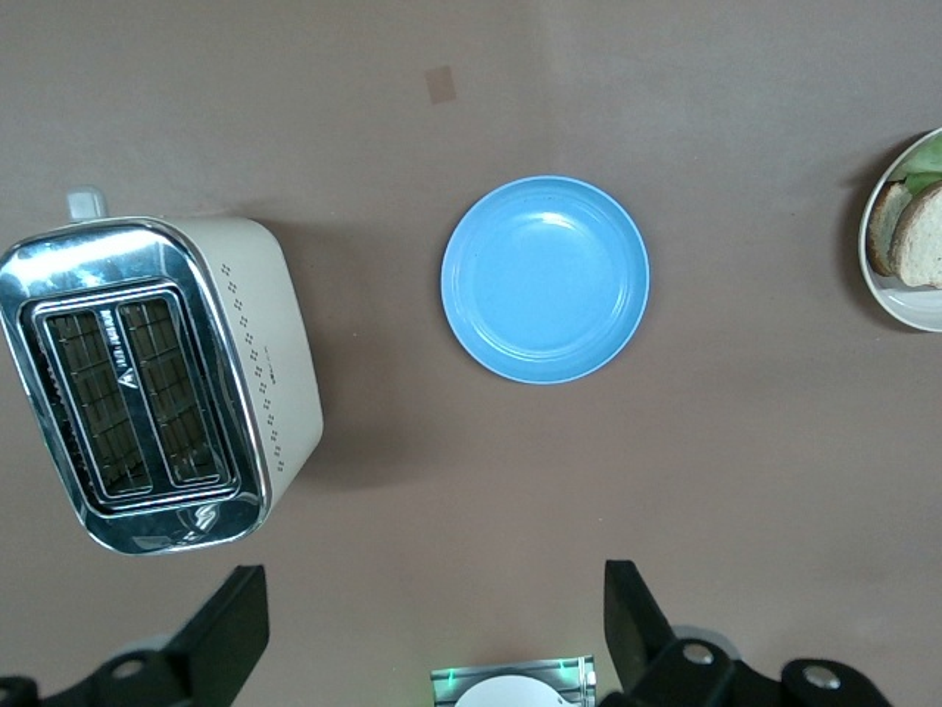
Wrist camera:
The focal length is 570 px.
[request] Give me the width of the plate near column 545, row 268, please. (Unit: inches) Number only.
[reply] 7.8
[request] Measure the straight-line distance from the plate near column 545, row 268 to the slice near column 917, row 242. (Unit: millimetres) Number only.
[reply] 360
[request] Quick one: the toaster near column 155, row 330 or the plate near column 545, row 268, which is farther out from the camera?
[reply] plate
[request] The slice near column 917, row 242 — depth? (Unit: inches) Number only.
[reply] 21.5
